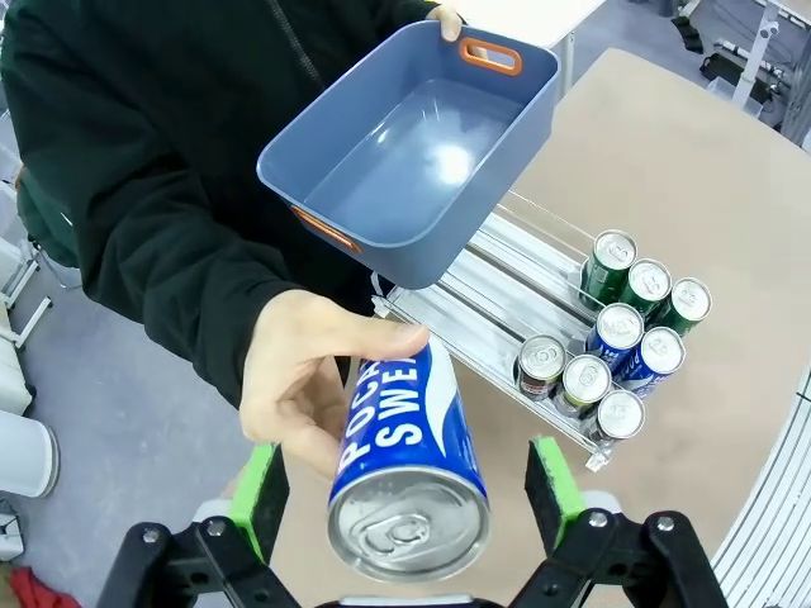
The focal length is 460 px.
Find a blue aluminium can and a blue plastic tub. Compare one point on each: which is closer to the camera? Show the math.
Blue aluminium can: at (409, 509), depth ≈ 13.4 cm
Blue plastic tub: at (398, 161), depth ≈ 47.9 cm
Comparison: 13.4 < 47.9
Closer to the camera: blue aluminium can
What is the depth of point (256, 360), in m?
0.234
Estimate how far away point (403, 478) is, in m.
0.130
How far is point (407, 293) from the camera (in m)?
0.660
